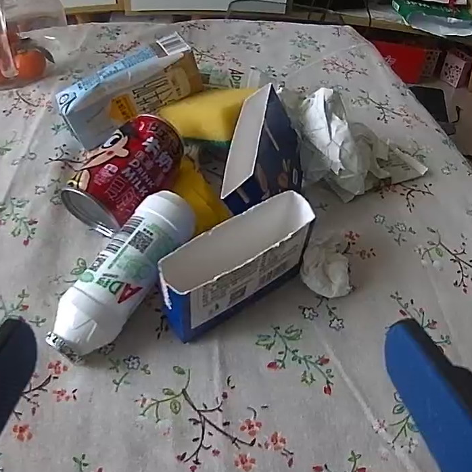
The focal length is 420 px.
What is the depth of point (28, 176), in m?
0.317
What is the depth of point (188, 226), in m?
0.249
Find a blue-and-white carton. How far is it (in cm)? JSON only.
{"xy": [252, 253], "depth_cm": 21.4}
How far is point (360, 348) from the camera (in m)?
0.227
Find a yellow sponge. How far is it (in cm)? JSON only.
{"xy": [207, 115], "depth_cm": 29.6}
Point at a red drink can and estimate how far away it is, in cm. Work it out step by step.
Position in the image: (136, 164)
Edge pixels: (72, 214), (175, 129)
Size in pixels = √((175 - 72)² + (214 - 129)²) = 134 px
True size ≈ 9.3 cm
Distance = focal length × true size / size in pixels = 420 × 9.3 / 134 = 29.1 cm
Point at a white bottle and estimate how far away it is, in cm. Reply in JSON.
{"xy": [95, 308], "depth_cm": 20.8}
